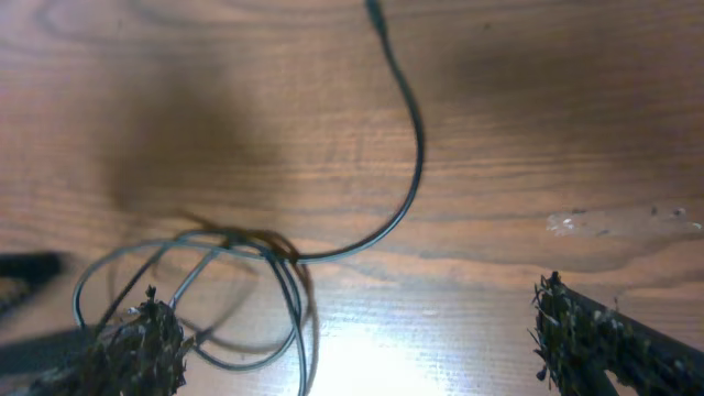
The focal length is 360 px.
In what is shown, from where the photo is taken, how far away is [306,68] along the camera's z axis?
0.920 feet

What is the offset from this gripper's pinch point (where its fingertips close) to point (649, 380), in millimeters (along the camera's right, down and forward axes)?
(51, -4, -36)

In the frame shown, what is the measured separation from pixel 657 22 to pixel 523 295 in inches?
7.57

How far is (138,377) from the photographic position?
81 millimetres

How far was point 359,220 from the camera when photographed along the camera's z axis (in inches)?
10.35

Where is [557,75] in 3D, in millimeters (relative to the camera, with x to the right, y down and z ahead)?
(139, -81, 236)

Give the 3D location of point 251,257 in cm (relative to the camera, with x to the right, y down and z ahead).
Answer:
(-7.7, 4.9, 28.3)

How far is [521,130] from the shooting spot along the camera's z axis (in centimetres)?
23.9

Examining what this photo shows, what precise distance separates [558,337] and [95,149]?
384mm

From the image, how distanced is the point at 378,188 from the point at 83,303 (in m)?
0.290

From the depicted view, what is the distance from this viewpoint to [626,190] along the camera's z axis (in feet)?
0.728

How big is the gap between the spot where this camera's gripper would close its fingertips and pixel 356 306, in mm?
171

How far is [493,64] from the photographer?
0.807 feet

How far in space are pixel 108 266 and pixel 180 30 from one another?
220 millimetres

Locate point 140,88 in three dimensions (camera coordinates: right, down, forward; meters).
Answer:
(-0.188, -0.097, 0.320)

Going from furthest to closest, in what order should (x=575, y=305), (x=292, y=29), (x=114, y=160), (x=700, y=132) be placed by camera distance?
(x=114, y=160) → (x=292, y=29) → (x=700, y=132) → (x=575, y=305)

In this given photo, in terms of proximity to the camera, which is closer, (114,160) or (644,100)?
(644,100)

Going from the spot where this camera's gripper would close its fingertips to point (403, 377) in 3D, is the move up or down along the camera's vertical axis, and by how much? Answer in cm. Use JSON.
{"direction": "down", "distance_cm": 9.2}

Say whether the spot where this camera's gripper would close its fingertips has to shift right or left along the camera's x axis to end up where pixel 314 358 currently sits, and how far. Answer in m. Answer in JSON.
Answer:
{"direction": "left", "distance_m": 0.026}

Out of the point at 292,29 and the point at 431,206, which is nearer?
the point at 431,206

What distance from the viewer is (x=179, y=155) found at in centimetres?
30.5

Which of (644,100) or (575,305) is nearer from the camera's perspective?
(575,305)

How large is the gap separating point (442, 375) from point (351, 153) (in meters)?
0.168

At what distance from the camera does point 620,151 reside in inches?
8.81

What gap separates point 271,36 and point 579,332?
0.950ft

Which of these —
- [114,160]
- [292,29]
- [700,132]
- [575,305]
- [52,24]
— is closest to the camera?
[575,305]

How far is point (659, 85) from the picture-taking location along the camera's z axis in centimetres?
22.1
